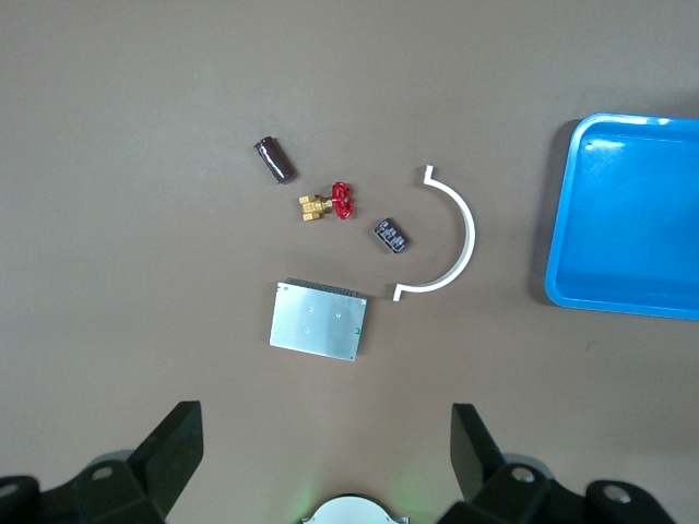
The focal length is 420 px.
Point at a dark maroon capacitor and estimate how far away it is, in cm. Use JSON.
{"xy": [268, 147], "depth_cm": 58.1}
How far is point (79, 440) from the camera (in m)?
0.72
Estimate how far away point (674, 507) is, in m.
0.68
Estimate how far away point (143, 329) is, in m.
0.67
